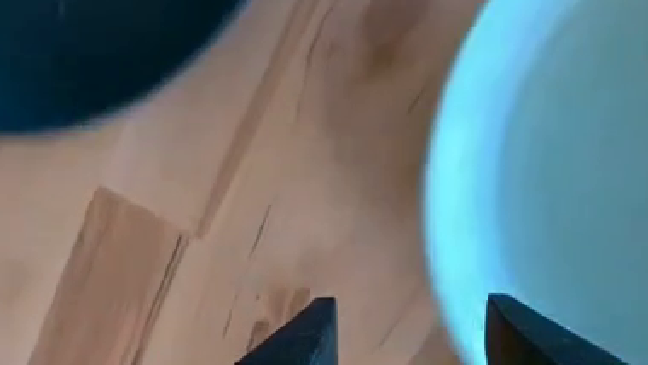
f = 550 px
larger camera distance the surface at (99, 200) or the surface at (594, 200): The surface at (99, 200).
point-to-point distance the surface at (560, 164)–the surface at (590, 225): 2.3 cm.
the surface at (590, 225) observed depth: 17.3 cm.
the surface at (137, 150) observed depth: 20.5 cm.
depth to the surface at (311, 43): 18.5 cm.
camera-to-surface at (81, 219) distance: 21.5 cm.
